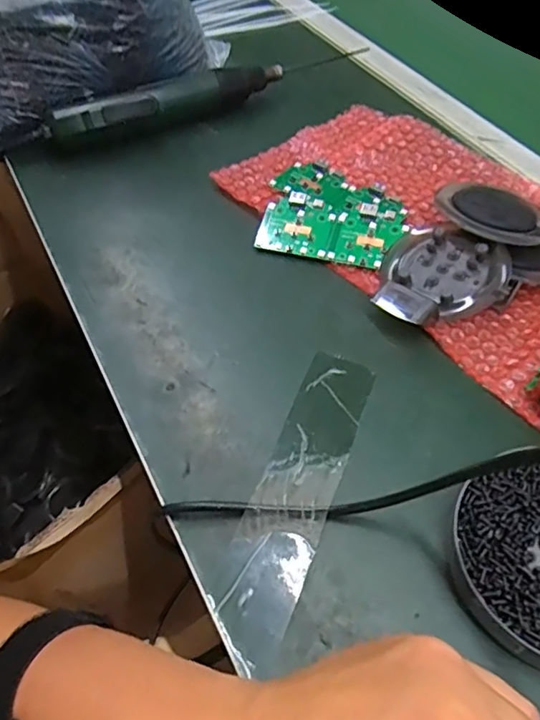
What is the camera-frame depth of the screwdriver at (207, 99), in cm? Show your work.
Edges: (50, 130), (368, 50)
Real size parallel to the image plane ≈ 33.1 cm
Size in the image = √((368 - 50)² + (130 - 50)²) = 328 px
Focal length ≈ 570 px
Distance = focal length · real size / size in the image = 570 · 33.1 / 328 = 57.5 cm
